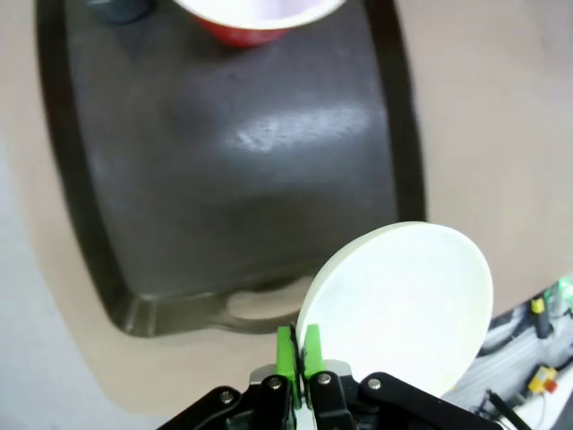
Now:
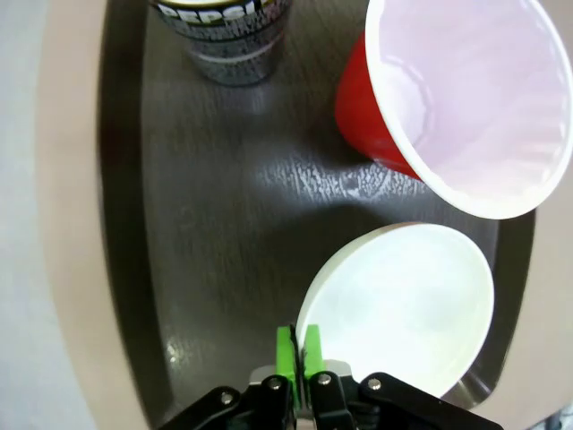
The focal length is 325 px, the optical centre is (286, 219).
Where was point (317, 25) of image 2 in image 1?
out of view
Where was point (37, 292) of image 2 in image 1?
[8, 223]
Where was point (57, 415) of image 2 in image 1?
[39, 345]
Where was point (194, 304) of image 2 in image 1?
[124, 193]
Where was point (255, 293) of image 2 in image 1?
[168, 173]
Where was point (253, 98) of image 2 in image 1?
[144, 28]
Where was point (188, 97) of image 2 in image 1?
[99, 39]
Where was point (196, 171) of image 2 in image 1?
[110, 88]
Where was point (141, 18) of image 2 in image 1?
out of view
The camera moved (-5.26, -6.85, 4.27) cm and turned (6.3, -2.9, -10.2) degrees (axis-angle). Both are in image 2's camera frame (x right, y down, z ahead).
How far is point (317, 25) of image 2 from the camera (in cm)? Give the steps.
Match in image 1: out of view, so can't triangulate
Depth ≈ 17.3 cm
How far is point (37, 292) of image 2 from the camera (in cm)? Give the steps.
Match in image 1: (8, 223)
Lens distortion: too large to triangulate
Depth ≈ 18.4 cm
